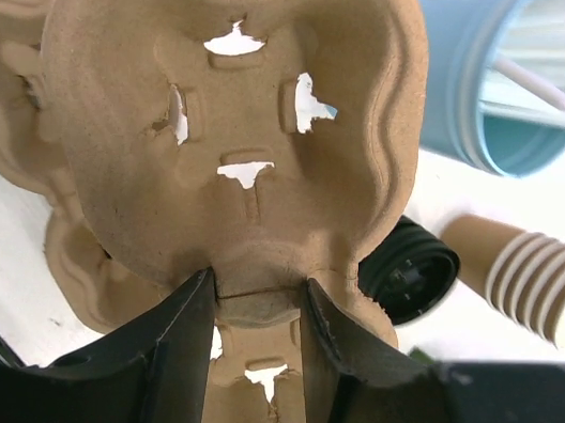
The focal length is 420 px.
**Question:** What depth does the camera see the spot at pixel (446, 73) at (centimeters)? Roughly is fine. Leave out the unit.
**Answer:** 23

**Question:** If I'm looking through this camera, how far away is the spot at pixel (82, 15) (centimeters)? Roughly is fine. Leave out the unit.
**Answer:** 10

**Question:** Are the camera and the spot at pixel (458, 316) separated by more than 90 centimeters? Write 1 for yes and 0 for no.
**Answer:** 0

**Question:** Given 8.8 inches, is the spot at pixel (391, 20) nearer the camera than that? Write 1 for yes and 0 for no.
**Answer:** 1

